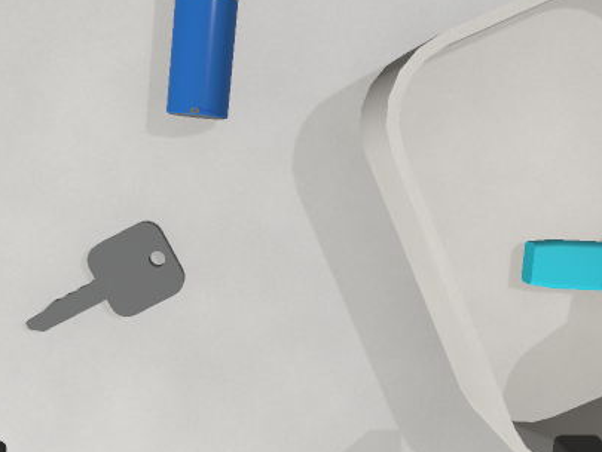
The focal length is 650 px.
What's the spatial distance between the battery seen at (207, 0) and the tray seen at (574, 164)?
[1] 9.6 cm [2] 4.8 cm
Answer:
[1] 9.6 cm
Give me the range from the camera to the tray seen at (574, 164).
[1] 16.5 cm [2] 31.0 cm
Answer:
[1] 16.5 cm
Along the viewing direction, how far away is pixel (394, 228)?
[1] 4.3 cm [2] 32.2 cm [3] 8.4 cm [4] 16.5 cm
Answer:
[4] 16.5 cm
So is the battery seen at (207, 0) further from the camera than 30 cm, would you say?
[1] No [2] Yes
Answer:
[1] No
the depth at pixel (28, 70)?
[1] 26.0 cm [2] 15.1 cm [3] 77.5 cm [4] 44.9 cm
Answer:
[2] 15.1 cm
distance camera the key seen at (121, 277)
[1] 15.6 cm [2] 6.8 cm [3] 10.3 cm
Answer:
[1] 15.6 cm
